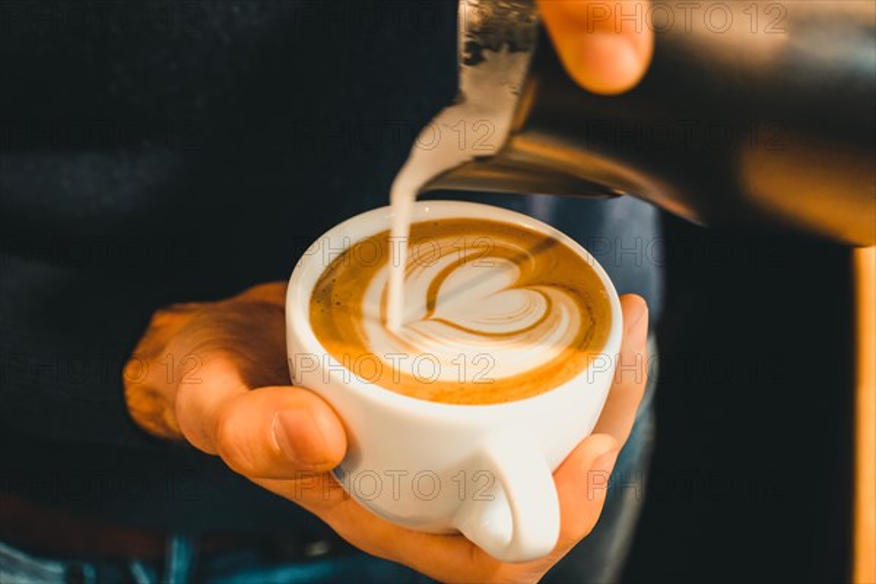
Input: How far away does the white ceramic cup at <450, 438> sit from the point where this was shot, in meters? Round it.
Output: 0.34 m
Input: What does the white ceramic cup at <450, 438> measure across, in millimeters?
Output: 92 mm
